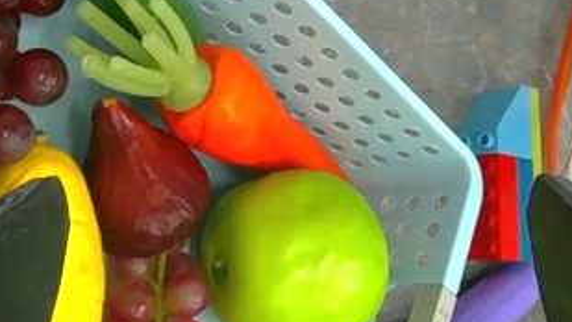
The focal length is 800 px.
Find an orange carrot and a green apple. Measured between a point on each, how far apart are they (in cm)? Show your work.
Orange carrot: pixel (221, 106), depth ~ 30.3 cm
Green apple: pixel (291, 235), depth ~ 31.2 cm
Offset across the image ~ 5.7 cm
Depth offset = 31.2 - 30.3 = 0.9 cm
Total distance = sqrt(offset across the image**2 + depth offset**2) = sqrt(5.7**2 + 0.9**2) = 5.8 cm
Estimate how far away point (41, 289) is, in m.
0.135
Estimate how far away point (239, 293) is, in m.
0.312
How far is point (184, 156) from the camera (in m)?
0.306
